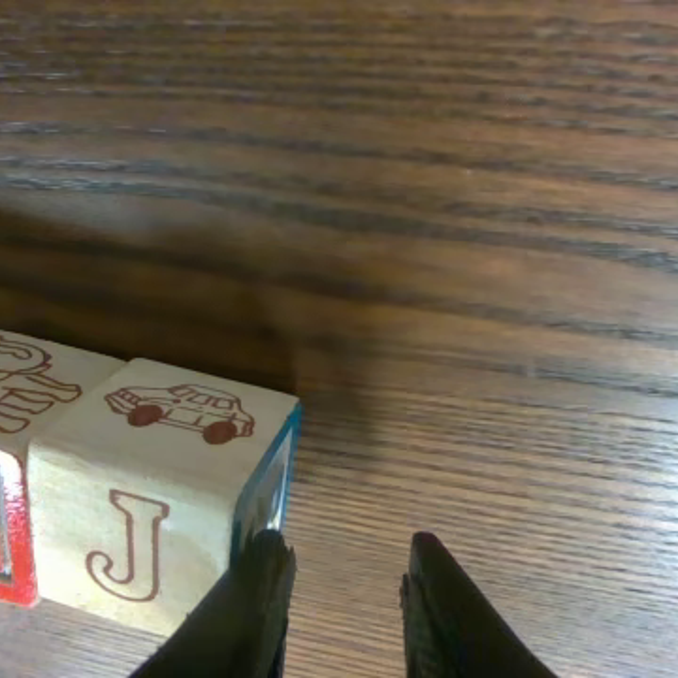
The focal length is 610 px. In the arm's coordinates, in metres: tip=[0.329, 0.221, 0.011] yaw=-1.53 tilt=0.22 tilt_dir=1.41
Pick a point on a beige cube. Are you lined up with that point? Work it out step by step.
Beige cube: pixel (161, 464)
Where the gripper would land: (364, 486)
Gap right in the image: about -0.023 m
Gap up in the image: about 0.022 m
Image right, in the arm's axes = (cos(yaw), sin(yaw)) = (cos(-1.53), sin(-1.53)) = (0.041, -0.999)
Image up, in the arm's axes = (-sin(yaw), cos(yaw)) = (0.999, 0.041)
Move = gap right * image right + gap up * image up = -0.023 * (0.041, -0.999) + 0.022 * (0.999, 0.041) = (0.021, 0.024) m
Goal = tip + move = (0.329, 0.221) + (0.021, 0.024) = (0.350, 0.245) m
Length of the move = sqrt(0.021^2 + 0.024^2) = 0.032 m
Lined up (within 0.02 m)? 0.032 >= 0.02, so no
